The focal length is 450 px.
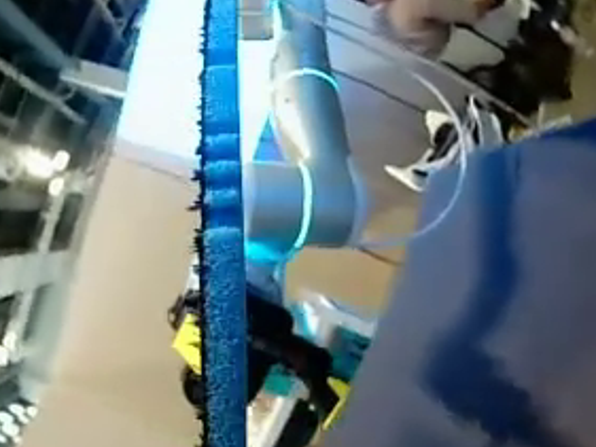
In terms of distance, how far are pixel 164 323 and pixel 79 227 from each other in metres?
4.619

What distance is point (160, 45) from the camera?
1.750 metres

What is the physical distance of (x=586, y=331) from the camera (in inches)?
16.69

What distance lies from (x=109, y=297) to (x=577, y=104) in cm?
260.2

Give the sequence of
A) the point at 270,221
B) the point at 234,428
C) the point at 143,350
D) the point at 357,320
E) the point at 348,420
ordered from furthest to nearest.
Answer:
the point at 143,350, the point at 357,320, the point at 348,420, the point at 270,221, the point at 234,428

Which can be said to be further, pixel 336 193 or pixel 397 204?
pixel 397 204

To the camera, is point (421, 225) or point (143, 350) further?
point (143, 350)

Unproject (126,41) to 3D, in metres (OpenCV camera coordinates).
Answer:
(-2.583, -2.991, 6.362)

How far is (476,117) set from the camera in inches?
59.84

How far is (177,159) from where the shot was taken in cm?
225.7

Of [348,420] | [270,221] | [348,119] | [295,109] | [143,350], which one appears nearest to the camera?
[270,221]

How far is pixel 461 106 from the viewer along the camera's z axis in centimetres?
203.5

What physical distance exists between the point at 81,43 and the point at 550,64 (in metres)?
5.852

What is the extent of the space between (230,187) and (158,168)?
230.9cm

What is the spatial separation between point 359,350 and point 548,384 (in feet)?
4.671

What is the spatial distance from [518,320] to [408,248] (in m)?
0.496

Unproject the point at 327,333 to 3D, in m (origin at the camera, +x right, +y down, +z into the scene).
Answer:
(0.124, 0.438, 1.762)

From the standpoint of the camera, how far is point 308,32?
649mm

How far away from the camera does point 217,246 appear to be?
0.245 ft

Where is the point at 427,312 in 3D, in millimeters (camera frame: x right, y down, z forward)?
(251, 163, 827)

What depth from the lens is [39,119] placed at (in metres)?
5.229

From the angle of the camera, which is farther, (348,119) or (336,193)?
(348,119)

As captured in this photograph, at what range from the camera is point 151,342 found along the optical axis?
7.941 ft
